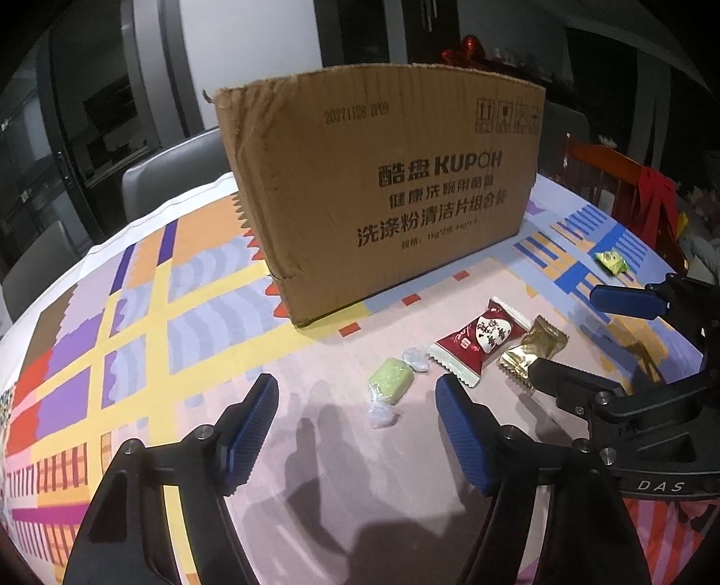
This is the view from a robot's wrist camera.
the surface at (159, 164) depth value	0.422 m
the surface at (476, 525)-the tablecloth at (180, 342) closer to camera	The surface at (476, 525)
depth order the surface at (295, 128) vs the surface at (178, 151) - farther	The surface at (178, 151)
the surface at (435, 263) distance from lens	0.205 m
